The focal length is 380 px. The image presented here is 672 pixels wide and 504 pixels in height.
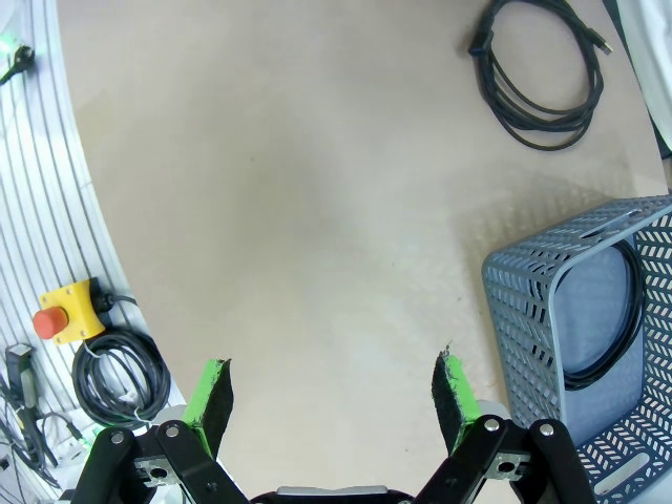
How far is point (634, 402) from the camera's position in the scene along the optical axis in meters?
0.362

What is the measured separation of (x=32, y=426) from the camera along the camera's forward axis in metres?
0.426

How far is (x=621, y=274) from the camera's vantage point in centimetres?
33.4

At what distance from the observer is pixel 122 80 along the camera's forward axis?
0.286 m

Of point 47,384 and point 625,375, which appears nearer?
point 625,375

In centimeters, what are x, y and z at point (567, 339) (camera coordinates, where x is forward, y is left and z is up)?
(34.0, -24.3, -8.3)

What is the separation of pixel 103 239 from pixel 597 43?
64.6 centimetres

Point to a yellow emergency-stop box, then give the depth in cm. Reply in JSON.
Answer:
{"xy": [66, 311], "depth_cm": 39.8}

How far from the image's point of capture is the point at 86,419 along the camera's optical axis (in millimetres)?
455

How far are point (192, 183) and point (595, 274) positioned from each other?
1.324 feet

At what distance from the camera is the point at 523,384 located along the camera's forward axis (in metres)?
0.289

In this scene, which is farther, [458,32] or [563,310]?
[563,310]

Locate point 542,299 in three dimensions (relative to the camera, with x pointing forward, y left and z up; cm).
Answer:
(21.4, -13.0, -2.5)

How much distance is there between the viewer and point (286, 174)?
30.8 cm

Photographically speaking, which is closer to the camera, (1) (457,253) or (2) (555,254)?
(2) (555,254)

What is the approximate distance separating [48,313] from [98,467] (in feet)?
1.349

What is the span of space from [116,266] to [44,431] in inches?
13.71

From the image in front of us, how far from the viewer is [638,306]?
33.0 centimetres
